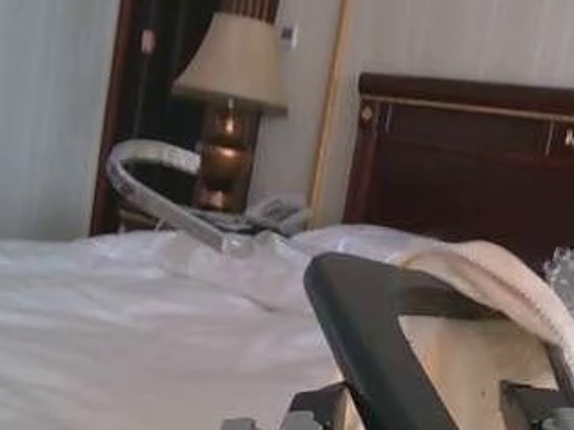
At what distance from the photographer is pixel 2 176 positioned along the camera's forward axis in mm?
3609

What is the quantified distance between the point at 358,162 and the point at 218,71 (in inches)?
23.74

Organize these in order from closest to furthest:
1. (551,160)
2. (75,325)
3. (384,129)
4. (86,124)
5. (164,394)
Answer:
(164,394)
(75,325)
(551,160)
(384,129)
(86,124)

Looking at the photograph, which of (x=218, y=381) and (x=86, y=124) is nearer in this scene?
(x=218, y=381)

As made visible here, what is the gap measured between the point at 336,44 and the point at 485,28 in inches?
25.25

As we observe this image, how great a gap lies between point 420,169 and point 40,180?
2143 millimetres

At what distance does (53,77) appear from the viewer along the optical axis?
368.3 cm

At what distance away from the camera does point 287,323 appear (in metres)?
1.13

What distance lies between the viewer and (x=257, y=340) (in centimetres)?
103.1

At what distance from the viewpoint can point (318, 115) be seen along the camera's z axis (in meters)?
2.77

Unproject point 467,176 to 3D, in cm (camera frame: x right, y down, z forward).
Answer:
(57.2, -12.1, 221.5)

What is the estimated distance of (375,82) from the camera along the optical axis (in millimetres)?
2472

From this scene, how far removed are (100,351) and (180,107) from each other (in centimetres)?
304.0

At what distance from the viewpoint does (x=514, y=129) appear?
2.10 meters

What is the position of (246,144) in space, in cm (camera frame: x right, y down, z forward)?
(-14.8, -27.1, 282.5)

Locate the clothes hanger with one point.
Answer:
[375,343]

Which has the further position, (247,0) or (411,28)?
(247,0)

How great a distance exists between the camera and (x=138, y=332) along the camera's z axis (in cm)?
103.6
